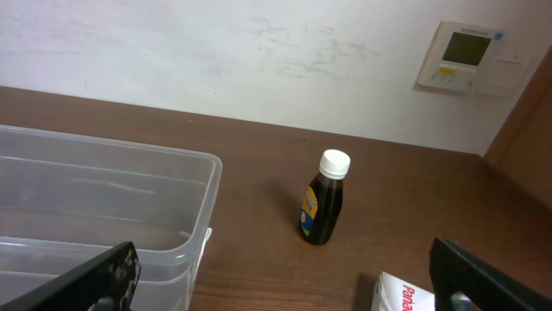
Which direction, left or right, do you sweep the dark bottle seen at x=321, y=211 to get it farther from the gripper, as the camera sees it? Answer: Right
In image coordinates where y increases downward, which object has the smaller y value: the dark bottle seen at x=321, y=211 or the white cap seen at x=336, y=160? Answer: The white cap
